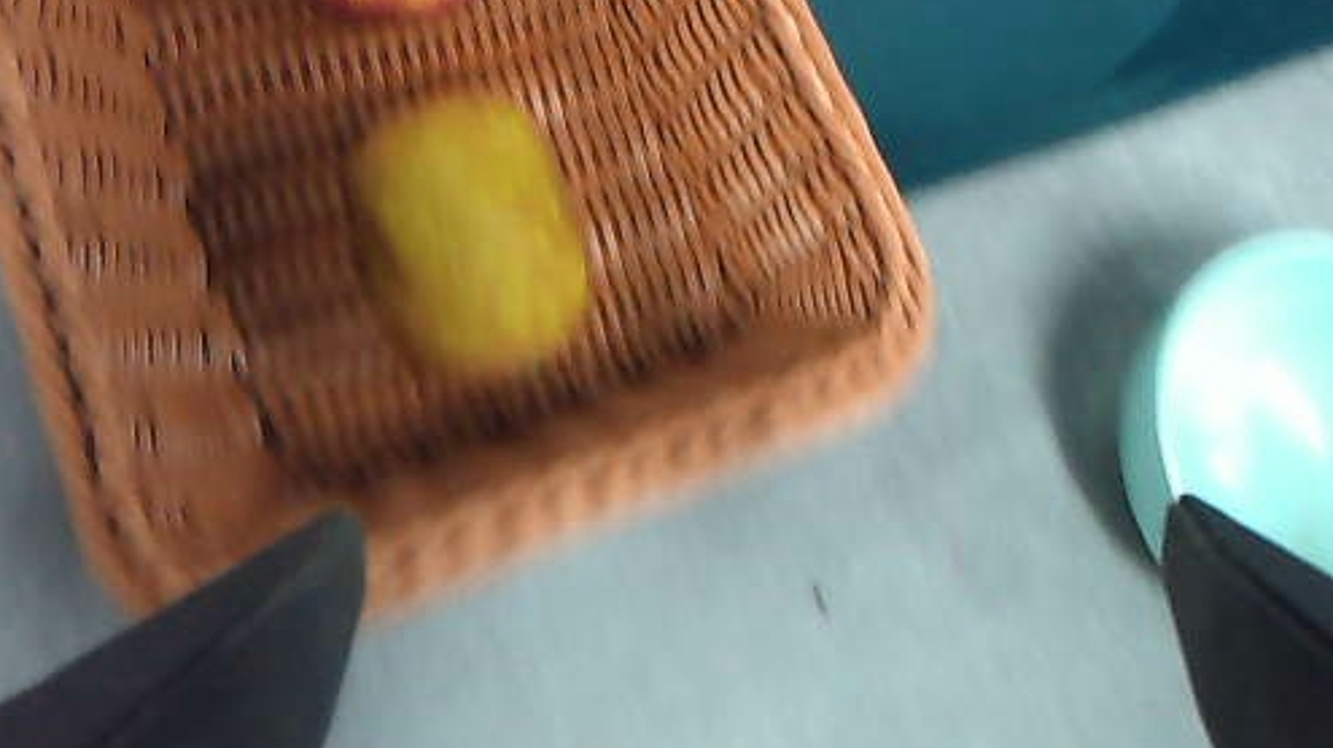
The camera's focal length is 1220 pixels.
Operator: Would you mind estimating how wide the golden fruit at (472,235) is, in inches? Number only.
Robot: 1.9
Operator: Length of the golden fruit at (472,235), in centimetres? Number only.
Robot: 6.9
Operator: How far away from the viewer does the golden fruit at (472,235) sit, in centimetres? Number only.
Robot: 28.6
